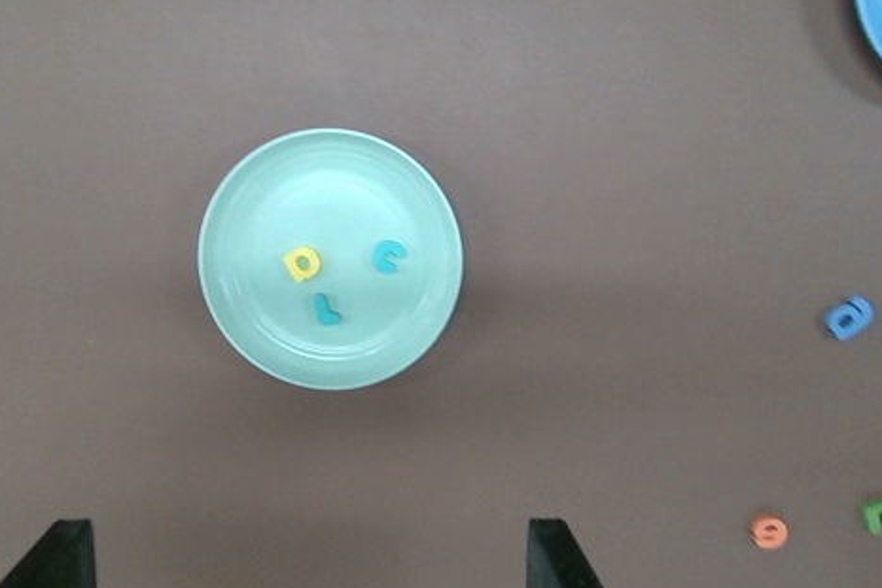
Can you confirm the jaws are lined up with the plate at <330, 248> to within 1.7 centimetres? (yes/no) no
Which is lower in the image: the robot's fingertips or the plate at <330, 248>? the robot's fingertips
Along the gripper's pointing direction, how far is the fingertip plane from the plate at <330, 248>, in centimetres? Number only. 40.8
